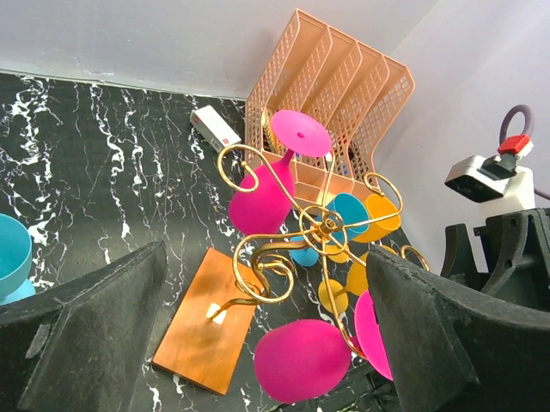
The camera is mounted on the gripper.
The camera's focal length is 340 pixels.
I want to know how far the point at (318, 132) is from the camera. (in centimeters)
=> 39.6 centimeters.
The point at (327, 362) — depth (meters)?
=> 0.319 meters.
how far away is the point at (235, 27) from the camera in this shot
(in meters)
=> 0.751 meters.
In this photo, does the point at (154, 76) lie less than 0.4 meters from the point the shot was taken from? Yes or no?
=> No.
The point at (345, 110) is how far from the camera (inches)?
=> 35.3 inches.
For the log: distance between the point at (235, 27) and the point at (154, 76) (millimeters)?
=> 218 millimeters.
